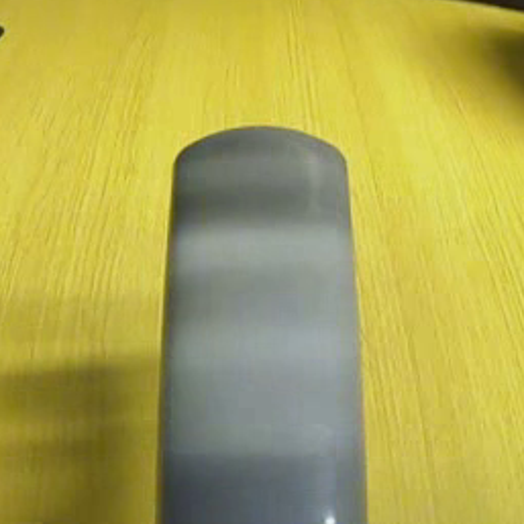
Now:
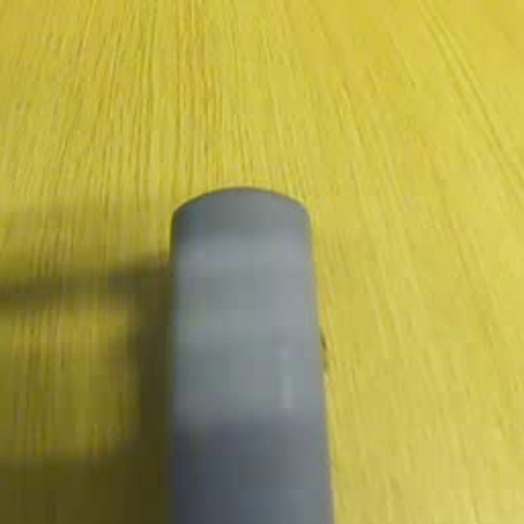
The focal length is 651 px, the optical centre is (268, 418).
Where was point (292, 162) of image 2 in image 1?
hidden
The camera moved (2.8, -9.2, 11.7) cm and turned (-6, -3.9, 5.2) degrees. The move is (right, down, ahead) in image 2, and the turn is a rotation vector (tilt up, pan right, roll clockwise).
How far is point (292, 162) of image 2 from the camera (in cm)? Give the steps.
Match in image 1: hidden, so can't triangulate
Estimated depth ≈ 21.4 cm
